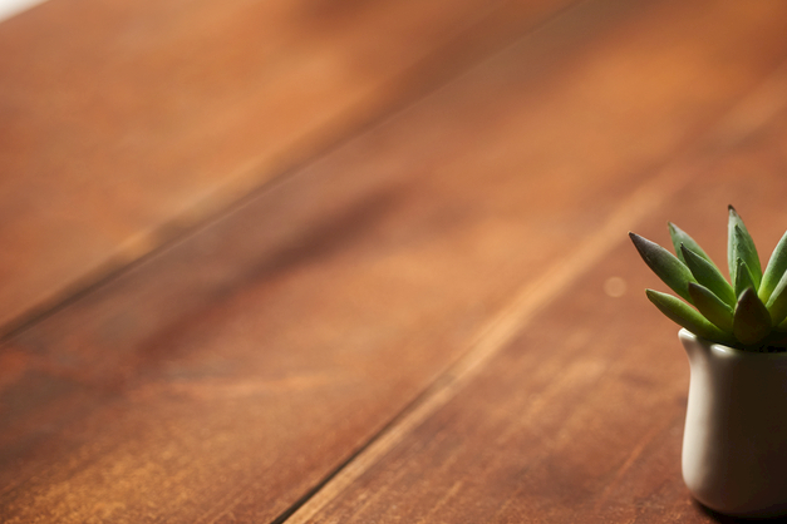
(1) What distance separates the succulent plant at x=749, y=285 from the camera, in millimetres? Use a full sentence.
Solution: Relative to the camera, the succulent plant at x=749, y=285 sits at a depth of 486 mm.
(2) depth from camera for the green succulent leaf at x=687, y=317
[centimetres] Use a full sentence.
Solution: From the viewpoint of this photo, the green succulent leaf at x=687, y=317 is 48.7 cm away.
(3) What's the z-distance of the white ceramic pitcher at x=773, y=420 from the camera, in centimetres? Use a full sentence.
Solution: The distance between the lens and the white ceramic pitcher at x=773, y=420 is 49.1 cm.
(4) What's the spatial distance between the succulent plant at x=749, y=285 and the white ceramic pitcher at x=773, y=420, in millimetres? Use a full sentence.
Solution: A straight line from the succulent plant at x=749, y=285 to the white ceramic pitcher at x=773, y=420 would be 46 mm long.
